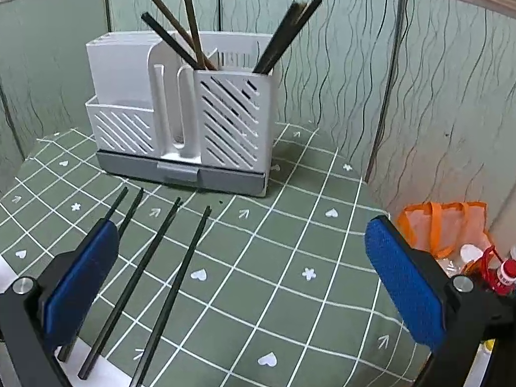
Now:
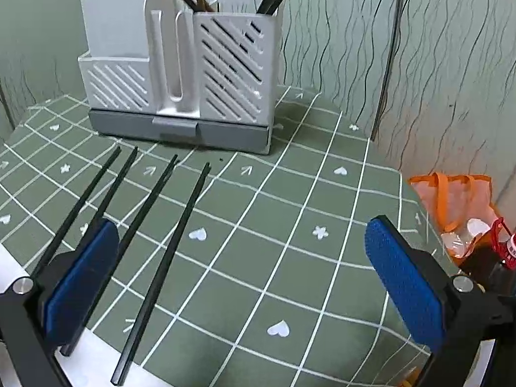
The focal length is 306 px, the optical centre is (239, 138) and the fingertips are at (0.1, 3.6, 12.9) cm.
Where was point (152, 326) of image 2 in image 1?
[158, 355]
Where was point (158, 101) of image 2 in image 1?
[162, 146]
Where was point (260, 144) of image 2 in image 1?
[257, 188]
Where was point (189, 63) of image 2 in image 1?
[191, 114]
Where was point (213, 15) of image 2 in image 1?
[212, 73]
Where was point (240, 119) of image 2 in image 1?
[238, 167]
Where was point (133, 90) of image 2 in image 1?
[138, 136]
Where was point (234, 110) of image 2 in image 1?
[232, 158]
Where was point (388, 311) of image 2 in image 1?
[366, 346]
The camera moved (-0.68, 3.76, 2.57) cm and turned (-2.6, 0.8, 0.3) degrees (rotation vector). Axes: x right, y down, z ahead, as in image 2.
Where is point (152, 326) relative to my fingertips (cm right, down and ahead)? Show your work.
Match in image 1: (158, 355)
Lens distortion: too large to triangulate
Depth by eye ≈ 18.7 cm
Right of the camera ≈ -6.4 cm
Down from the camera ≈ 13.8 cm
From the fingertips = (right, down, depth) − fingertips = (-6.4, 13.8, 18.7) − (0.1, 3.6, 12.9) = (-6.5, 10.2, 5.8) cm
Between the fingers? no
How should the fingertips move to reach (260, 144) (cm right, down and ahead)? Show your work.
Match in image 1: (257, 188)
Lens distortion: small
Without the rotation = (257, 188) rotated by (2.6, -0.8, -0.3) degrees = (253, 174)
Parallax in y = 174 − 144 = 30 px
Pixels from centre = 174 − 138 = 36 px
Depth = (focal length × move down − pixels from centre × move ahead) / parallax = (306 × 3.76 − 36 × 2.57) / 30 = (1150.56 − 92.52) / 30 = 1058.04 / 30 = 35.3 cm
Right of the camera = (x − centre x) × depth / focal length = (260 − 239) × 35.3 / 306 = 2.4 cm
Down from the camera = (y − centre y) × depth / focal length = (144 − 138) × 35.3 / 306 = 0.7 cm
From the fingertips = (right, down, depth) − fingertips = (2.4, 0.7, 35.3) − (0.1, 3.6, 12.9) = (2.3, -2.9, 22.4) cm
Between the fingers? no
